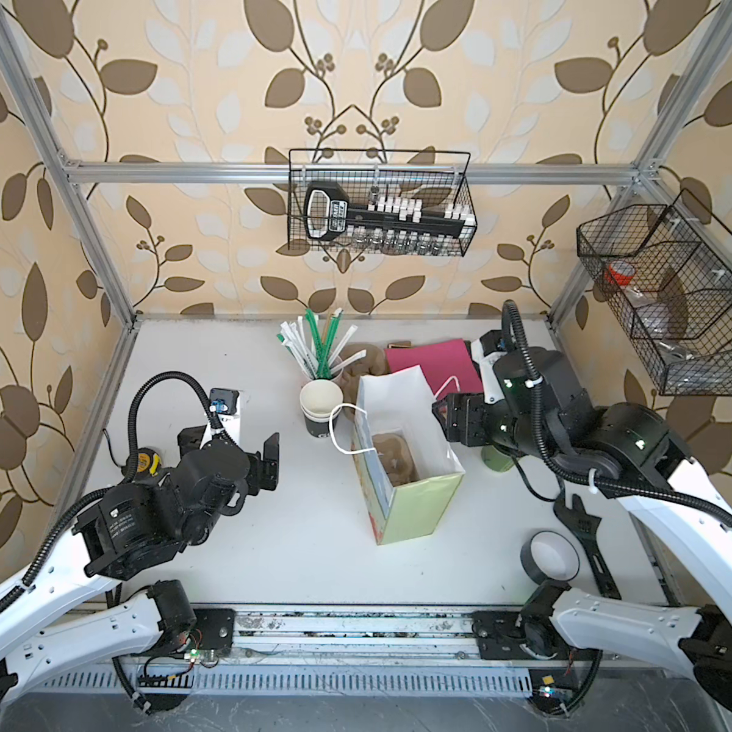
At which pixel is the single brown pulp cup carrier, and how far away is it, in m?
(392, 449), 0.955 m
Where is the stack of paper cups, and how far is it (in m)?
(319, 398), 0.917 m
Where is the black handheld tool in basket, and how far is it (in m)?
(328, 213), 0.853 m
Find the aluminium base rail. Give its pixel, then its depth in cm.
(270, 637), 76.6 cm
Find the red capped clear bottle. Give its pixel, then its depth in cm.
(617, 272), 88.2 cm
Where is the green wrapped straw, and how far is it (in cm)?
(324, 343), 97.5 cm
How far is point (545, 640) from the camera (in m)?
0.646
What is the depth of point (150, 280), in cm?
118.5
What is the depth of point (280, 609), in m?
0.785
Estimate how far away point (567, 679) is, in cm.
71.8
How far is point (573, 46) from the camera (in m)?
0.774
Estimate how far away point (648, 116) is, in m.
0.858
